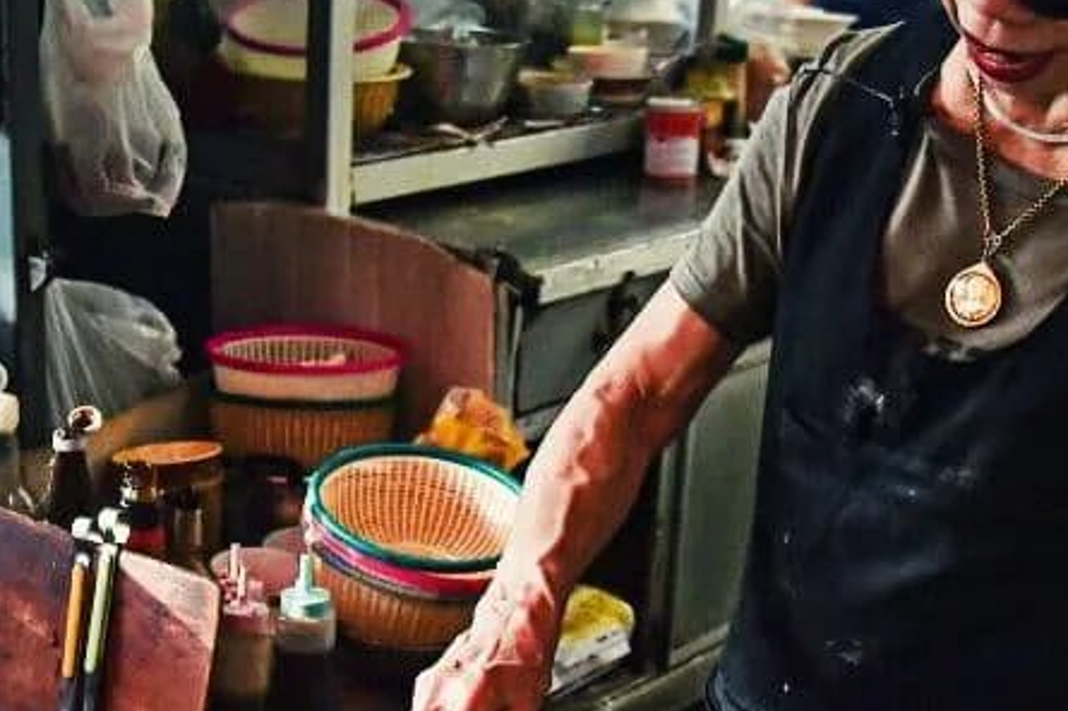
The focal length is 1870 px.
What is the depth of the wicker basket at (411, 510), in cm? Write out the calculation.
Edge pixels: (312, 479), (507, 535)
Physical size ≈ 35.3 cm
Size in pixels = √((507 - 312)² + (535 - 479)²) = 203 px
Depth = focal length · physical size / size in pixels = 1870 · 35.3 / 203 = 325.2 cm
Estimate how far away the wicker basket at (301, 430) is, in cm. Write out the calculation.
Edge pixels: (210, 427), (394, 432)
Physical size ≈ 34.5 cm
Size in pixels = √((394 - 210)² + (432 - 427)²) = 184 px
Depth = focal length · physical size / size in pixels = 1870 · 34.5 / 184 = 350.6 cm
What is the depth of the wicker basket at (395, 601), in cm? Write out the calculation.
Edge pixels: (305, 547), (484, 587)
Physical size ≈ 29.6 cm
Size in pixels = √((484 - 305)² + (587 - 547)²) = 183 px
Depth = focal length · physical size / size in pixels = 1870 · 29.6 / 183 = 302.5 cm
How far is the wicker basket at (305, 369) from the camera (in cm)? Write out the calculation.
Edge pixels: (207, 358), (404, 365)
Physical size ≈ 37.4 cm
Size in pixels = √((404 - 207)² + (365 - 358)²) = 197 px
Depth = focal length · physical size / size in pixels = 1870 · 37.4 / 197 = 355.0 cm
